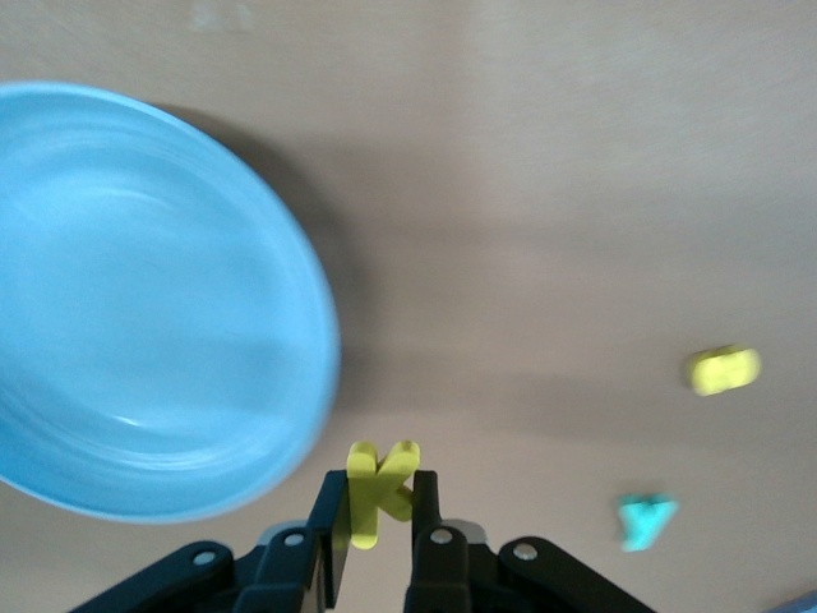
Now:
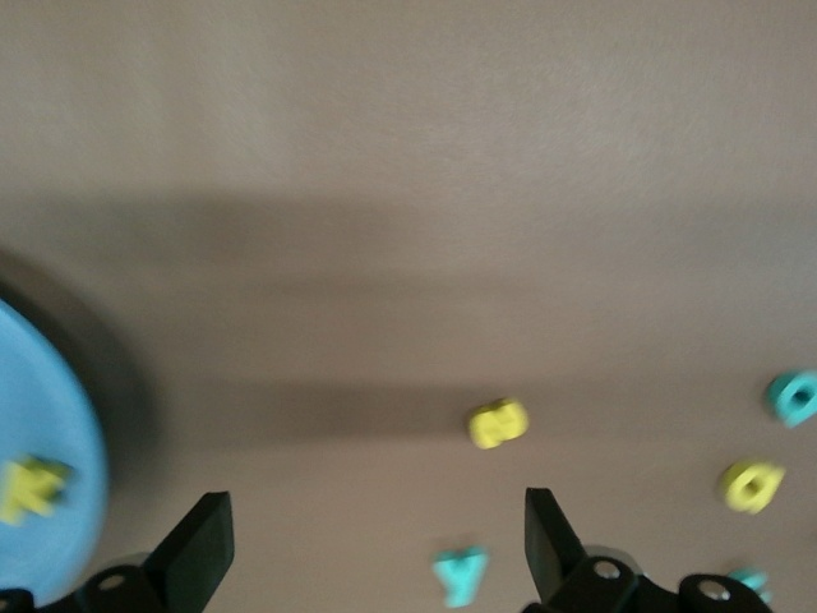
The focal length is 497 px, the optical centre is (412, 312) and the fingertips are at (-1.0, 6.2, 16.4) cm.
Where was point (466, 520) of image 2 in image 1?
[664, 466]
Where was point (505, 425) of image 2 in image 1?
[732, 372]
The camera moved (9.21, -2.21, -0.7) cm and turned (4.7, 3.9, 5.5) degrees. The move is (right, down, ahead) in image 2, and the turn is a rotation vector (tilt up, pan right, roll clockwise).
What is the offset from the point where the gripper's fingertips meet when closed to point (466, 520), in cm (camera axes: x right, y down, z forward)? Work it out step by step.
In image 1: (664, 466)
Lens distortion: small
With the camera's turn undone = (664, 466) rotated by (-4.7, -3.9, -5.5) degrees = (644, 483)
Disparity in x = 644 - 466 = 178 px
Pixels from centre = 644 - 412 = 232 px
Depth = (focal length · move right - pixels from centre · move ahead) / disparity = (497 · 9.21 - 232 · (-0.7)) / 178 = (4577.37 - (-162.4)) / 178 = 4739.77 / 178 = 26.6 cm
Right of the camera = (x - centre x) · depth / focal length = (466 - 412) · 26.6 / 497 = 2.9 cm
Down from the camera = (y - centre y) · depth / focal length = (520 - 312) · 26.6 / 497 = 11.1 cm
From the fingertips = (right, down, depth) - fingertips = (2.9, 11.1, 26.6) - (-1.0, 6.2, 16.4) = (3.9, 4.9, 10.2) cm
Is that point where the fingertips would close? no
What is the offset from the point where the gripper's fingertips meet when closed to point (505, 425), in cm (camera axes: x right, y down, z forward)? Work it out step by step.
In image 1: (732, 372)
Lens distortion: small
With the camera's turn undone = (732, 372) rotated by (-4.7, -3.9, -5.5) degrees = (695, 382)
Disparity in x = 695 - 505 = 190 px
Pixels from centre = 695 - 412 = 283 px
Depth = (focal length · move right - pixels from centre · move ahead) / disparity = (497 · 9.21 - 283 · (-0.7)) / 190 = (4577.37 - (-198.1)) / 190 = 4775.47 / 190 = 25.1 cm
Right of the camera = (x - centre x) · depth / focal length = (505 - 412) · 25.1 / 497 = 4.7 cm
Down from the camera = (y - centre y) · depth / focal length = (425 - 312) · 25.1 / 497 = 5.7 cm
From the fingertips = (right, down, depth) - fingertips = (4.7, 5.7, 25.1) - (-1.0, 6.2, 16.4) = (5.7, -0.5, 8.7) cm
Is that point where the fingertips would close? no
